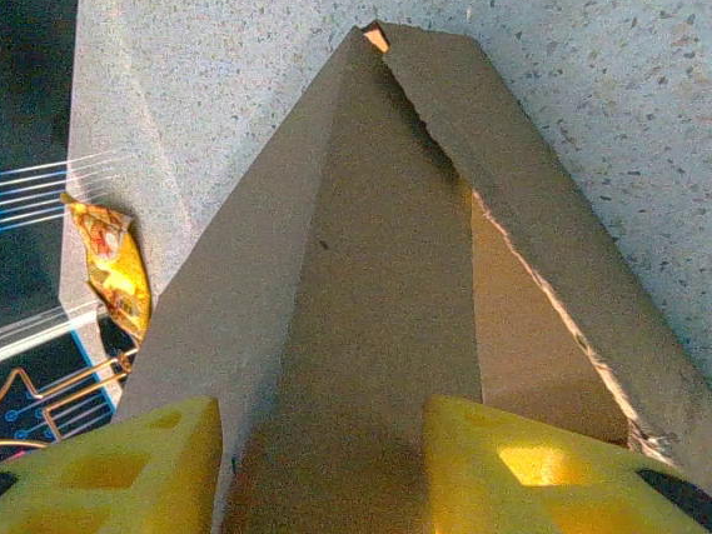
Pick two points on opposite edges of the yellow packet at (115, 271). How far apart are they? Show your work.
True span ≈ 15.0 cm
Edges: (95, 205), (137, 339)
Apparent span = √((137 - 95)² + (339 - 205)²) = 140 px
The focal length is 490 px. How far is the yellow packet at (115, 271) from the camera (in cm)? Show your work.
Distance = focal length · true span / apparent span = 490 · 15.0 / 140 = 52.5 cm
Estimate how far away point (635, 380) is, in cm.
13.3
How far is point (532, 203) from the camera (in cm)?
14.5
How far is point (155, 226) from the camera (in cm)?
44.4
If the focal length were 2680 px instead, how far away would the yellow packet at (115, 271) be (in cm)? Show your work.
Distance = focal length · true span / apparent span = 2680 · 15.0 / 140 = 287.1 cm
